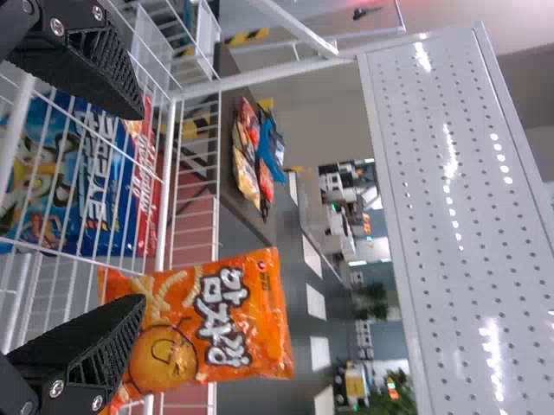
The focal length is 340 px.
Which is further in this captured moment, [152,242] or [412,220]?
[152,242]

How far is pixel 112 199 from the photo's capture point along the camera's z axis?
0.50m

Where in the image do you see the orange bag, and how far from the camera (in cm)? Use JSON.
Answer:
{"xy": [212, 325], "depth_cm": 40.3}

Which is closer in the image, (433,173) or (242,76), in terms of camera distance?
(433,173)

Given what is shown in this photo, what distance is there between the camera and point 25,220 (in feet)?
1.51

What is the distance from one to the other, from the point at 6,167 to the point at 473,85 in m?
0.57

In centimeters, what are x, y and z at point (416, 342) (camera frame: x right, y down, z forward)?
(15.6, 15.9, 39.0)

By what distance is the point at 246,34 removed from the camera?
94.33 inches

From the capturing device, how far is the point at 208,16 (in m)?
2.14

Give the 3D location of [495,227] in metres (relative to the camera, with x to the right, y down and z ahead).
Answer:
(0.261, 0.027, 0.412)

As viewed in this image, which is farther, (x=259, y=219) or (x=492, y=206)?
(x=259, y=219)

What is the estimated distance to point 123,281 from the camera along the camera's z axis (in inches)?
16.34

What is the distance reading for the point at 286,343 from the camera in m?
0.43

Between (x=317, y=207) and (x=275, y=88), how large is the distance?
469.0cm

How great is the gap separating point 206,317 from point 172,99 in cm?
41.6

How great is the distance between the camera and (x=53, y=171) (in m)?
0.48

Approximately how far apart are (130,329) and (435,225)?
0.39 m

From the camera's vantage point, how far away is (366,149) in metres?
2.45
